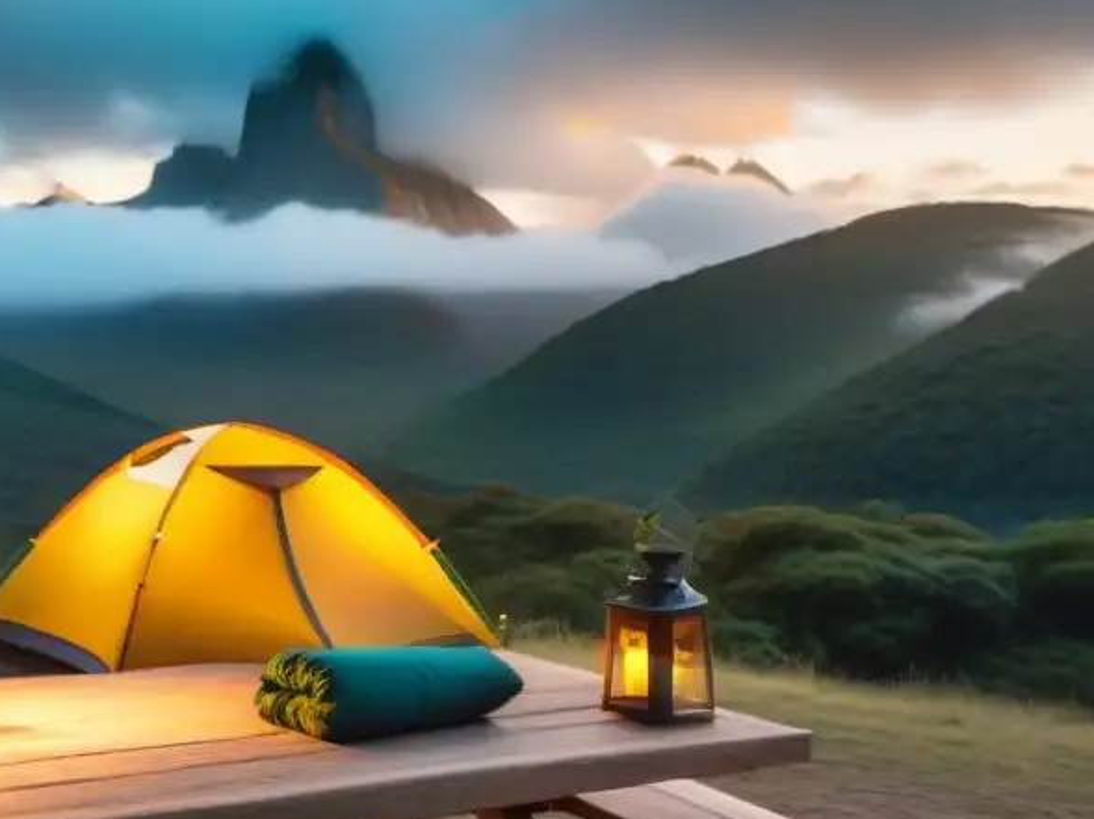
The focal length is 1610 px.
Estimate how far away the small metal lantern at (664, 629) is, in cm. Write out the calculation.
Endpoints: (659, 536), (657, 724)
True size ≈ 34.9 cm
Apparent size = √((659 − 657)² + (724 − 536)²) = 188 px
Distance = focal length × true size / apparent size = 1610 × 34.9 / 188 = 298.9 cm
